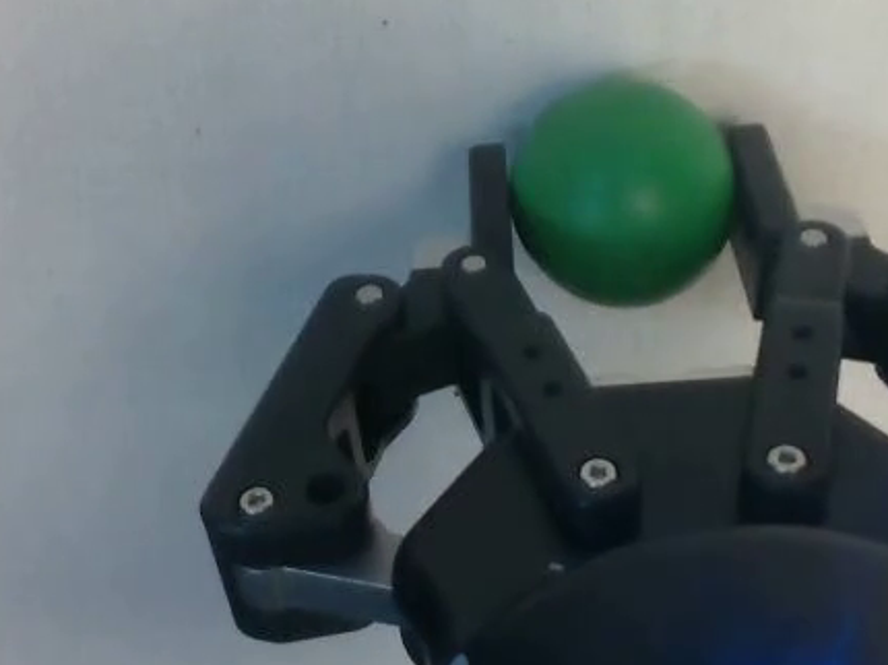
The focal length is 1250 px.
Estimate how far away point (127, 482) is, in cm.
33.9
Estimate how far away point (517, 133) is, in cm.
26.1
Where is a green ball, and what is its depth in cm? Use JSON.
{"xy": [620, 188], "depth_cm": 23.4}
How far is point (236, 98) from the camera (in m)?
0.259
